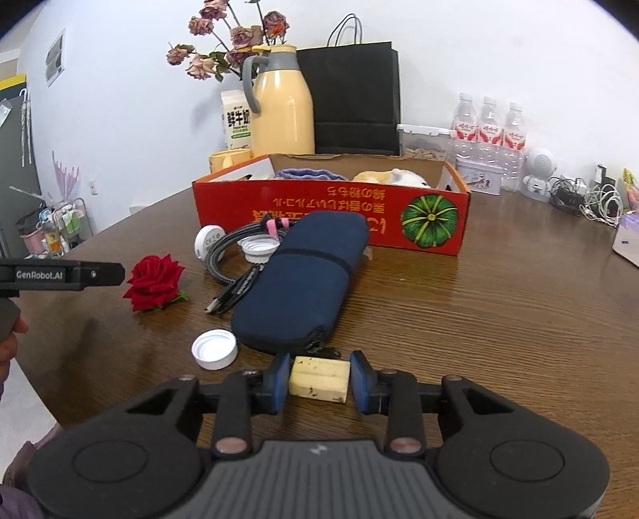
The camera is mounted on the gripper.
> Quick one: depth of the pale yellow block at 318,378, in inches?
~5.3 in
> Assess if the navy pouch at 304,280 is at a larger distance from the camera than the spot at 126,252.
No
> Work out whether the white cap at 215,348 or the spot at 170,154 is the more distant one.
The spot at 170,154
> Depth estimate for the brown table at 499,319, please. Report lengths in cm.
~20.7 cm
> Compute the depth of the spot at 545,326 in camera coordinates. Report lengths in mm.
~194 mm
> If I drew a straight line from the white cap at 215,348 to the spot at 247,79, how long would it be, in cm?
~52.1 cm
